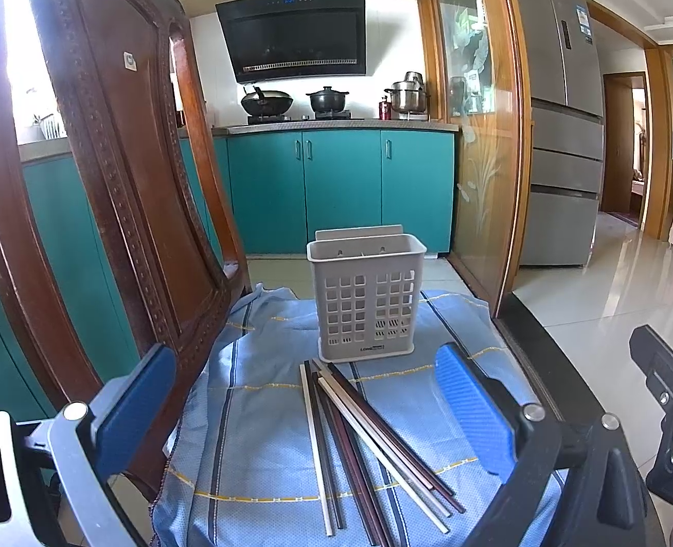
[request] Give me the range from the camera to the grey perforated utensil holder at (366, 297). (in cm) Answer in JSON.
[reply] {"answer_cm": 38.6}
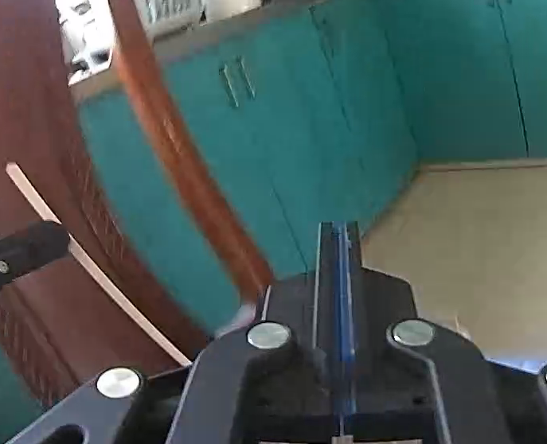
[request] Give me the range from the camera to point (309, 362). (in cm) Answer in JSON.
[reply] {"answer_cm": 9.6}
